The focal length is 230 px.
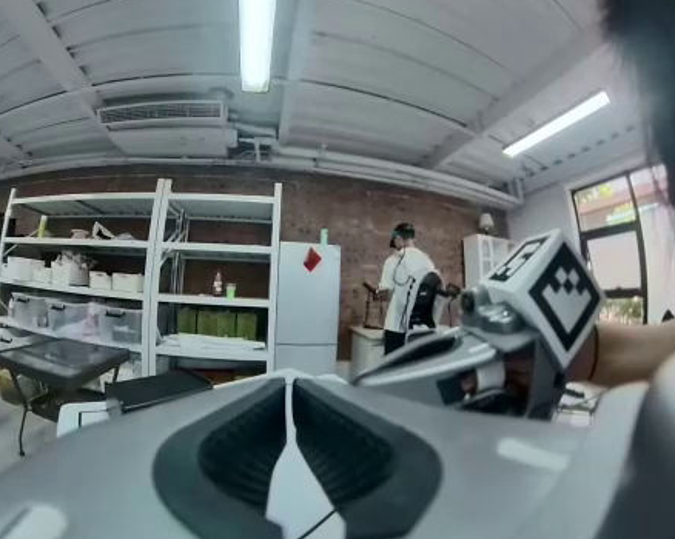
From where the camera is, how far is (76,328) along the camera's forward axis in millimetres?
1159

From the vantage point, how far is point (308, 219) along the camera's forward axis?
2630 mm

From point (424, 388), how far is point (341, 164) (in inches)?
104.83

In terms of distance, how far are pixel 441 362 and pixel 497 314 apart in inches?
2.12

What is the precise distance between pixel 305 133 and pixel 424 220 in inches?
75.29

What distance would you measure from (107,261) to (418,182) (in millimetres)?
3852

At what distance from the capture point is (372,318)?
8.951ft

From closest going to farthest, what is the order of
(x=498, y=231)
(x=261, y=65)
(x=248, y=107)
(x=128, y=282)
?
(x=261, y=65)
(x=128, y=282)
(x=248, y=107)
(x=498, y=231)

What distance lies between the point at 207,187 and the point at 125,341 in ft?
6.012

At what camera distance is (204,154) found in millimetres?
2149

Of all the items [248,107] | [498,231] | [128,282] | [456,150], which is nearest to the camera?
[128,282]

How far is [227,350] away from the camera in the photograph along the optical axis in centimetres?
165.2

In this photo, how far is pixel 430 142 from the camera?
2.709 metres

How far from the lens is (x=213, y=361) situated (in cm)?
201.8

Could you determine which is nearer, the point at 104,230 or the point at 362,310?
the point at 104,230

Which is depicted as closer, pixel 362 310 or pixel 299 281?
pixel 299 281

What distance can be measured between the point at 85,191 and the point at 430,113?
13.553 feet

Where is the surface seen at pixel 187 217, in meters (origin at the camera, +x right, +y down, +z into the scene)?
(-1.586, -0.563, 2.109)

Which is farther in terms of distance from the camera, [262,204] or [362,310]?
[362,310]

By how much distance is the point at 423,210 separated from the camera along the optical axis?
3.171 metres

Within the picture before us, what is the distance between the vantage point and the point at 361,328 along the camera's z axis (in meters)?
2.559

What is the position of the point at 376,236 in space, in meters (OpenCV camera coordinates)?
(0.489, -0.405, 2.898)

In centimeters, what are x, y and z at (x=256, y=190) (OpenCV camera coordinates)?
(-89.9, -91.9, 245.3)
